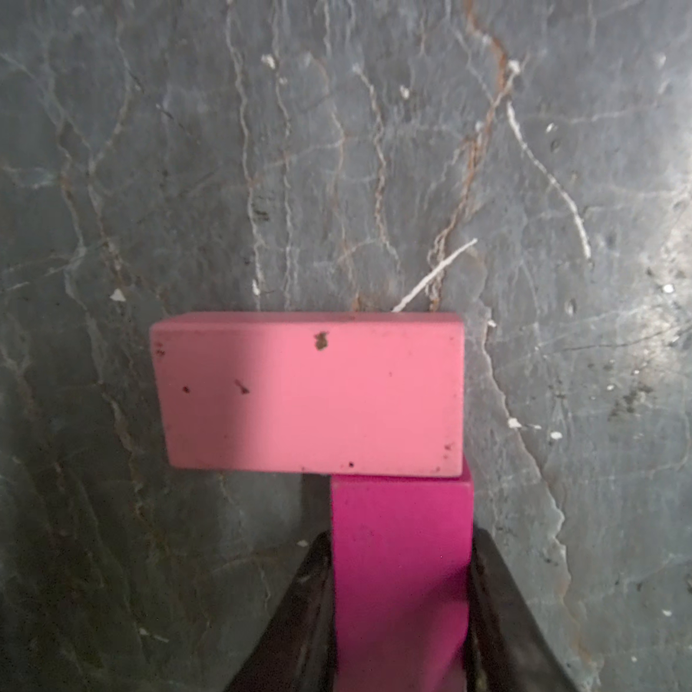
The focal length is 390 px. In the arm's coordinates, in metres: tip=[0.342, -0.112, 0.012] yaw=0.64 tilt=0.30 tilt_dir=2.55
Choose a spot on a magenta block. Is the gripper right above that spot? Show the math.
Magenta block: pixel (401, 611)
Where the gripper would land: (403, 561)
Error right in the image ≈ 0.001 m
Error up in the image ≈ 0.007 m (as if seen from straight overhead; perspective puts the point's pixel below the landing spot)
Image right, in the arm's axes = (cos(yaw), sin(yaw)) = (cos(0.64), sin(0.64)) = (0.802, 0.597)
Image up, in the arm's axes = (-sin(yaw), cos(yaw)) = (-0.597, 0.802)
Move = error right · image right + error up · image up = 0.001 · (0.802, 0.597) + 0.007 · (-0.597, 0.802) = (-0.003, 0.006) m
Target = tip + move = (0.342, -0.112) + (-0.003, 0.006) = (0.339, -0.106) m
Length of the move = √((-0.003)² + 0.006²) = 0.007 m
Lined up (within 0.02 m)? 0.007 < 0.02, so yes
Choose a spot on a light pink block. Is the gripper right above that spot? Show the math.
Light pink block: pixel (310, 394)
Where the gripper would land: (403, 561)
Error right in the image ≈ -0.015 m
Error up in the image ≈ 0.045 m
Image right, in the arm's axes = (cos(yaw), sin(yaw)) = (cos(0.64), sin(0.64)) = (0.802, 0.597)
Image up, in the arm's axes = (-sin(yaw), cos(yaw)) = (-0.597, 0.802)
Move = error right · image right + error up · image up = -0.015 · (0.802, 0.597) + 0.045 · (-0.597, 0.802) = (-0.039, 0.027) m
Target = tip + move = (0.342, -0.112) + (-0.039, 0.027) = (0.303, -0.085) m
Length of the move = √((-0.039)² + 0.027²) = 0.047 m
Lined up (within 0.02 m)? 0.047 ≥ 0.02, so no
